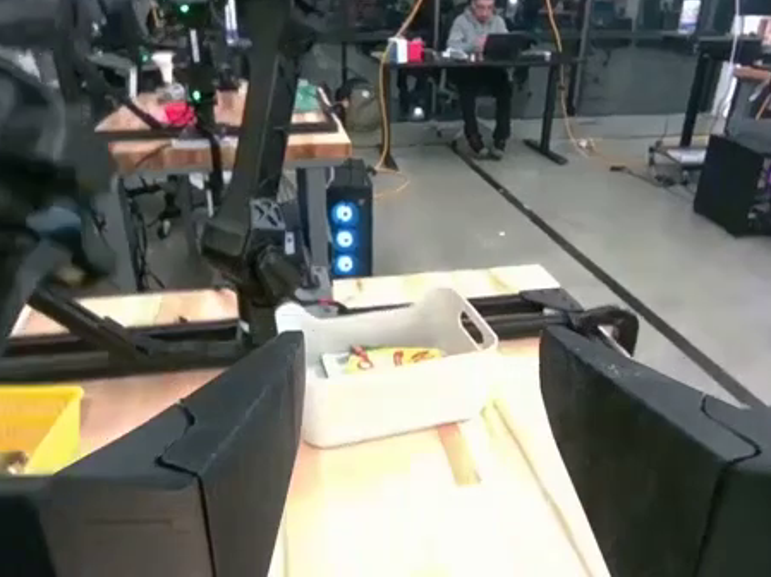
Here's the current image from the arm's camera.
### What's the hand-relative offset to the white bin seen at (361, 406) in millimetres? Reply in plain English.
Head 26 mm to the left, 228 mm down and 312 mm forward.

